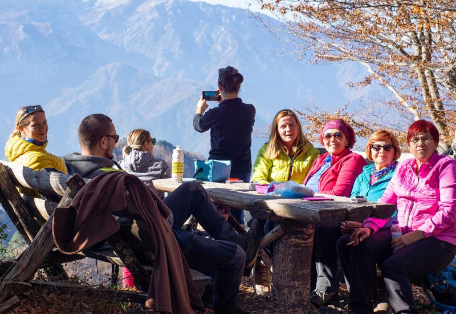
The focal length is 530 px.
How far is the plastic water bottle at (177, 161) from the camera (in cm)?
466.0
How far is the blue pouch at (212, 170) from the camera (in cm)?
486.3
